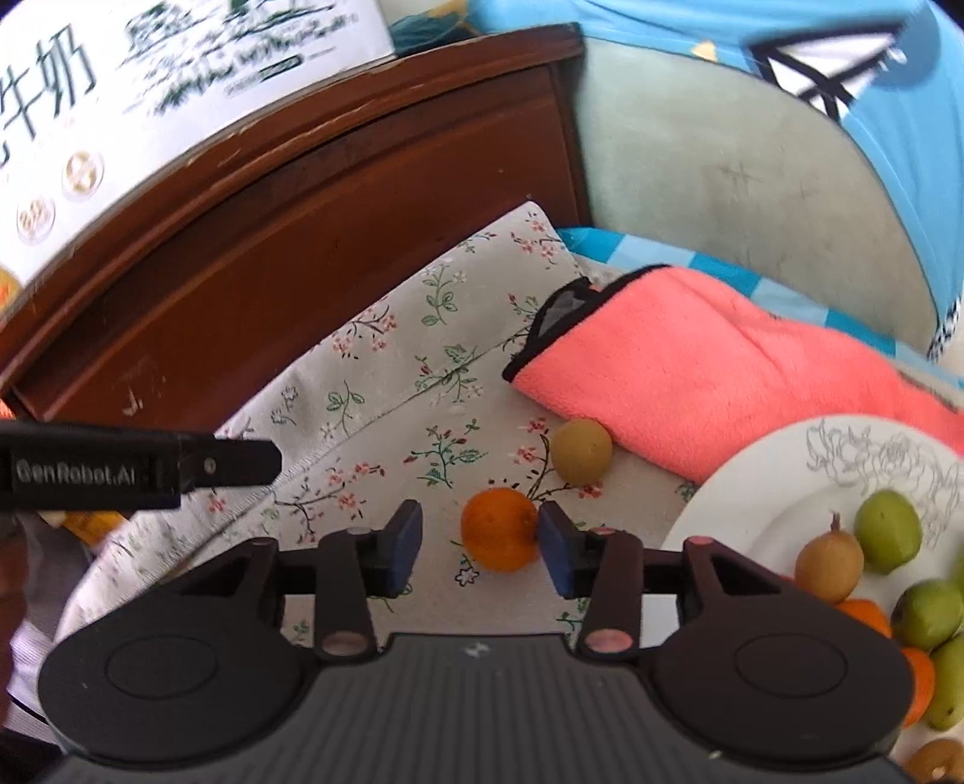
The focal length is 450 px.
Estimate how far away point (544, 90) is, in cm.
28.0
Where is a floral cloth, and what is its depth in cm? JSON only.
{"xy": [399, 406], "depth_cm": 26.4}
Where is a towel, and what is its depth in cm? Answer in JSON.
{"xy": [687, 371], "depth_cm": 18.8}
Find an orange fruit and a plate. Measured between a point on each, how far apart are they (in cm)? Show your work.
Orange fruit: pixel (497, 515), depth ~ 14.0 cm
Plate: pixel (778, 494), depth ~ 14.7 cm
Gap across the image ~ 11.4 cm
Depth gap = 14.7 - 14.0 = 0.7 cm
Straight-line distance = sqrt(gap across the image**2 + depth gap**2) = sqrt(11.4**2 + 0.7**2) = 11.4 cm
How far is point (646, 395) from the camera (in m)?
0.190
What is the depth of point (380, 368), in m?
0.266
